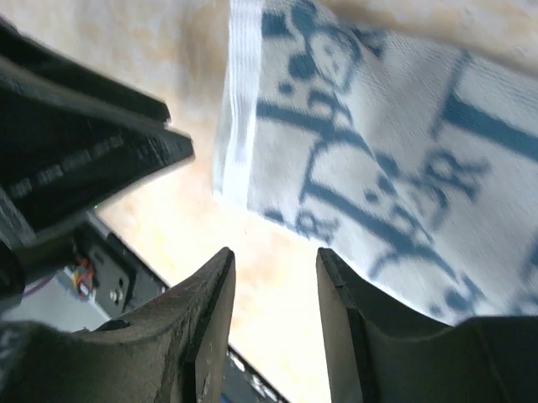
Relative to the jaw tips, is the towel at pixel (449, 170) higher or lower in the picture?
Higher.
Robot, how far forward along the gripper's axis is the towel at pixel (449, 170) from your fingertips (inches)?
0.9 in.
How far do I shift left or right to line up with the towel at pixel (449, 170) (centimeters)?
Right by 6.9 cm.
